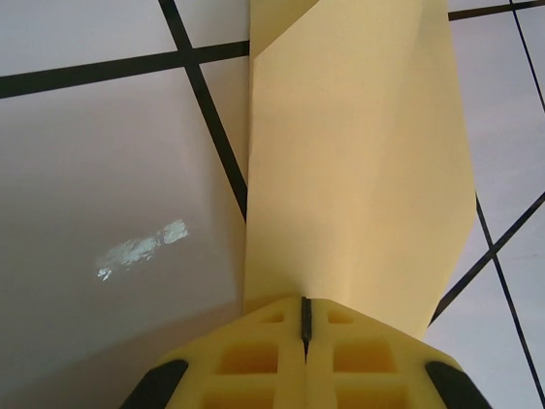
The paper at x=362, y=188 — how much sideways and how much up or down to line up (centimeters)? 2 right, 2 up
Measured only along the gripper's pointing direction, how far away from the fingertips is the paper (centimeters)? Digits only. 3
